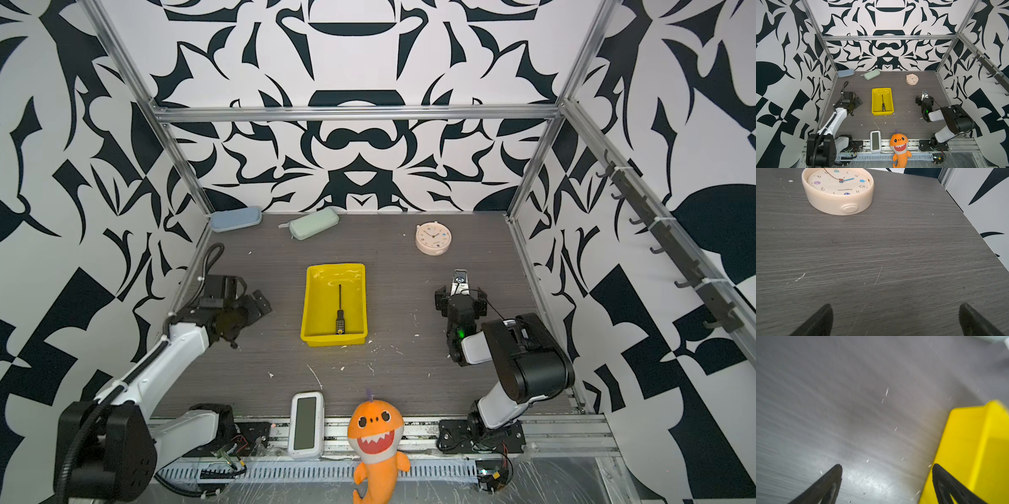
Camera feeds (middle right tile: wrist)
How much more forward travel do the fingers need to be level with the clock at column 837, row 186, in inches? 7.3 inches.
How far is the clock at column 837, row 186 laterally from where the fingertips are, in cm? Left by 10.9 centimeters.
